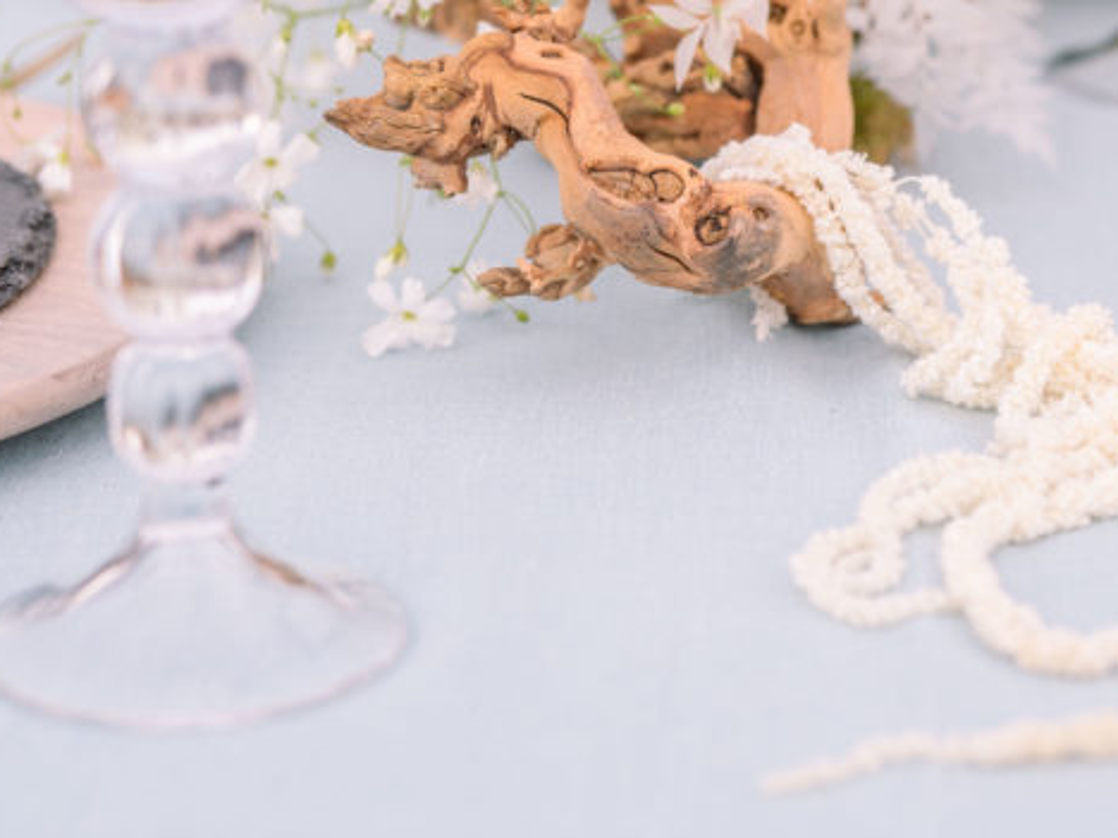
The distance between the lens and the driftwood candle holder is 64.4 cm.
